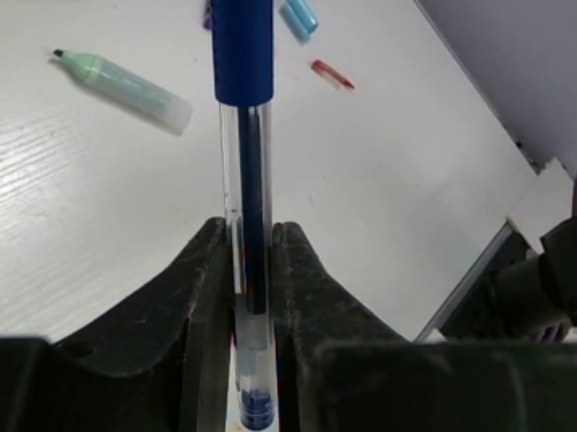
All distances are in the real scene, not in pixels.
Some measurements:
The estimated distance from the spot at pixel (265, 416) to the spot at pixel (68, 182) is 27.9 cm.
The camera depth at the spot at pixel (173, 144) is 44.7 cm.
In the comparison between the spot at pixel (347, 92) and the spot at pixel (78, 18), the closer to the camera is the spot at pixel (78, 18).
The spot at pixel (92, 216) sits 38.6 cm from the camera.
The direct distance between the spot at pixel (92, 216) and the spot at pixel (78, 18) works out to 15.4 cm.
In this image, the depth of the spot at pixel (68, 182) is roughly 38.4 cm.
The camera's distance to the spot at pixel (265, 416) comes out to 14.6 cm.
